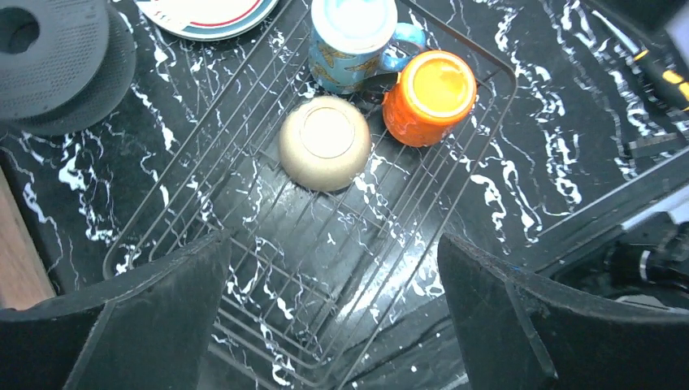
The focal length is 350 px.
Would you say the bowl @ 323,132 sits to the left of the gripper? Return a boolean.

True

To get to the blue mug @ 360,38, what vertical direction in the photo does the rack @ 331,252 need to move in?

up

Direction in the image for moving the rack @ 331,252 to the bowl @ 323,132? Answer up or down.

up

